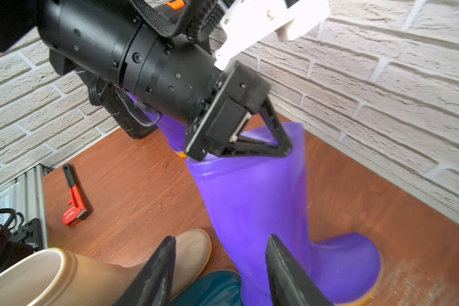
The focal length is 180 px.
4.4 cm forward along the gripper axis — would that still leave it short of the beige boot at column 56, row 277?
no
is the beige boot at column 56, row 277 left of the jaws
yes
